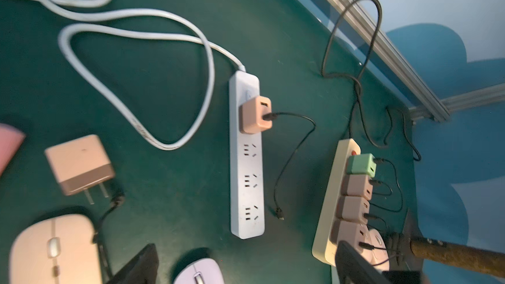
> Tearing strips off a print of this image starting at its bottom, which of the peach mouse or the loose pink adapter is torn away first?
The peach mouse.
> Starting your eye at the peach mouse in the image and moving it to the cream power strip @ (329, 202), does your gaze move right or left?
Right.
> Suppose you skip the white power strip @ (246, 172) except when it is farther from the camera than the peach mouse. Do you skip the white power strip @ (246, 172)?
No.
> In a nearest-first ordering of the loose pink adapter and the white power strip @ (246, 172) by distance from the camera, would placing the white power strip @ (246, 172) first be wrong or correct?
Wrong.
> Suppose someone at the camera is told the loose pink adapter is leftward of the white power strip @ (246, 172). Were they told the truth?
Yes.
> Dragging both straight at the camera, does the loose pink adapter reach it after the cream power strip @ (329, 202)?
No.
